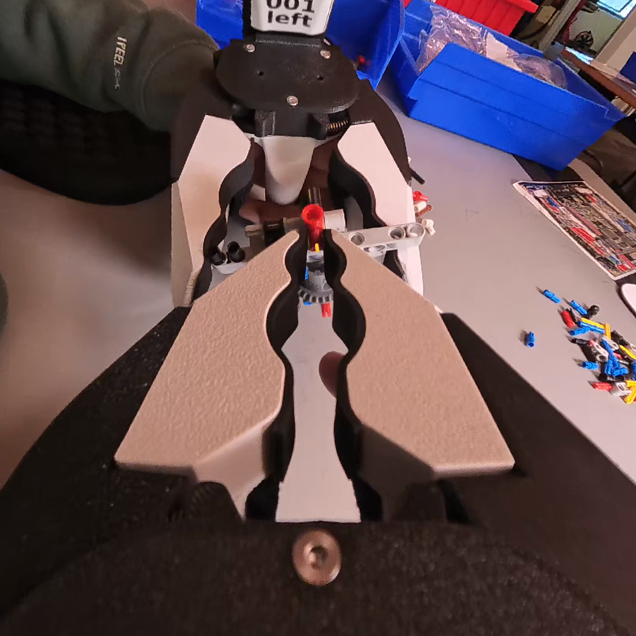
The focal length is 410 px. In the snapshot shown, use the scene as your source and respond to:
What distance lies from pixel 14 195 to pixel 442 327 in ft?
0.870

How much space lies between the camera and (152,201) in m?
0.274

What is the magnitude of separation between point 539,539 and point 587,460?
0.056 feet

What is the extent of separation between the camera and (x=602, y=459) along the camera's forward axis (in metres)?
0.068

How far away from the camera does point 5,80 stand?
26.3cm

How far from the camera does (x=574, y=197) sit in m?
0.552

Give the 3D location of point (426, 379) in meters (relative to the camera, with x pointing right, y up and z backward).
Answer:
(0.021, -0.011, -0.080)

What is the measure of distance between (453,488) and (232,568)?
0.108ft

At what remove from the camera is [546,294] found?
1.220ft

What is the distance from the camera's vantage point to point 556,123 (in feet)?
1.728

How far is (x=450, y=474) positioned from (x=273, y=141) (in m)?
0.186

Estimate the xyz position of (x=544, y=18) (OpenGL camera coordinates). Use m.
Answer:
(2.718, 3.611, -4.484)

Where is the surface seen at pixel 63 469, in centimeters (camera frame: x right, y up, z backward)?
(-3.9, -2.2, -6.6)

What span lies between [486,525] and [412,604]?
0.65 inches

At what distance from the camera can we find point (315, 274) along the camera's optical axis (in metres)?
0.153

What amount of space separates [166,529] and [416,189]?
0.413 m

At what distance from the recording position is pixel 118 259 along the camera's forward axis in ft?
0.777

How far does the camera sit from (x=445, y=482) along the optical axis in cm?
6.5
